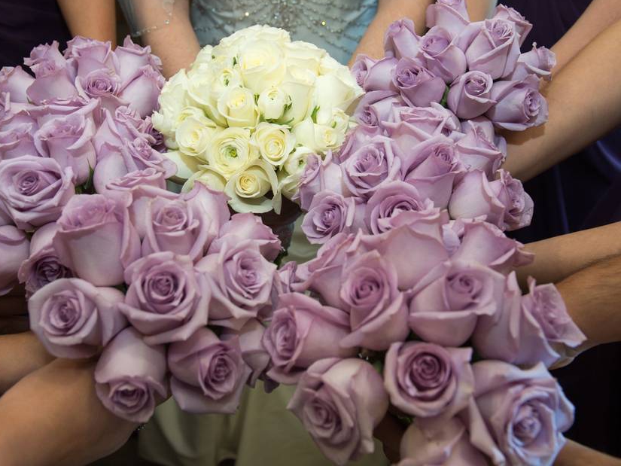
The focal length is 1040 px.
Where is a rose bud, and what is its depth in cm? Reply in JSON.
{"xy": [75, 317], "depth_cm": 70.4}
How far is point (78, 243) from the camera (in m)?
0.72
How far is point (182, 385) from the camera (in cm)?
74.1
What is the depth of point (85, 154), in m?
0.82
